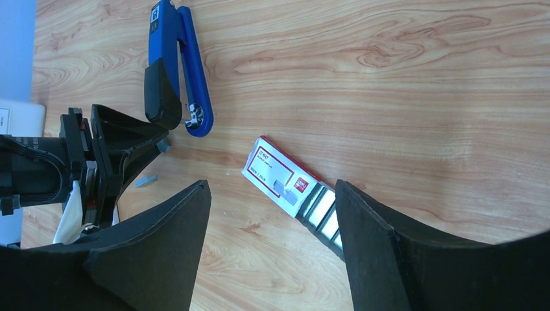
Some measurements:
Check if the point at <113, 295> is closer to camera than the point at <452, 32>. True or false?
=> true
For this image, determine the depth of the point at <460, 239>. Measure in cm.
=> 7.4cm
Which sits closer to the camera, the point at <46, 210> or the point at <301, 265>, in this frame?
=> the point at <301, 265>
